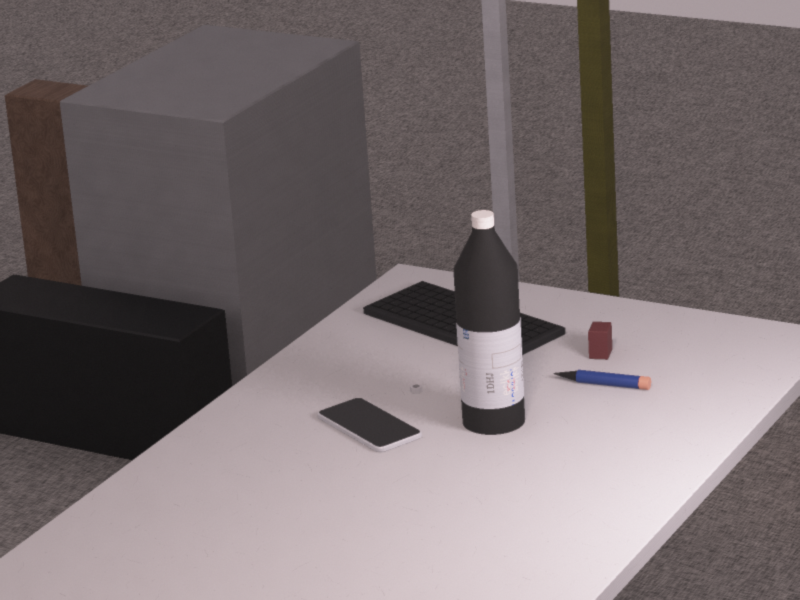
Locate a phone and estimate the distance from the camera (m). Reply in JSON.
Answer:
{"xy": [369, 424], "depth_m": 3.696}

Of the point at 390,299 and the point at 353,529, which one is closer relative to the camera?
the point at 353,529

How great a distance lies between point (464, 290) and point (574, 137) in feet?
13.12

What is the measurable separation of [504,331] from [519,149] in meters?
3.91

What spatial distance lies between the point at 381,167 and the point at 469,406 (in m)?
3.79

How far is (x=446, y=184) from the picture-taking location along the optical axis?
23.807ft

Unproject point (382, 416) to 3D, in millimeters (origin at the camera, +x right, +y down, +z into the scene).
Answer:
(-25, 164, 3717)

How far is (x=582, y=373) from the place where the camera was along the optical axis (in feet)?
12.42

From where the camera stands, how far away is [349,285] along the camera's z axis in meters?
6.20

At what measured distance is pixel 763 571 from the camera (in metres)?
5.17

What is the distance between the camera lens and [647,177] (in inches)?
283.74

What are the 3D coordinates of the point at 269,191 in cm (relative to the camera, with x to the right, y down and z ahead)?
(-28.7, -23.9, 582.2)

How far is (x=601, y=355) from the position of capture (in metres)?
3.86

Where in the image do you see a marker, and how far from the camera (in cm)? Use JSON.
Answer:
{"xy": [608, 379], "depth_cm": 377.0}

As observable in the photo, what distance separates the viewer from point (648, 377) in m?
3.75

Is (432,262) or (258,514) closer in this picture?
(258,514)

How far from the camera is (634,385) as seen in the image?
3757 mm

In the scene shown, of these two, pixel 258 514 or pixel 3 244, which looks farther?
pixel 3 244

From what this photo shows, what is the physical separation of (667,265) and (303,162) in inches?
45.15
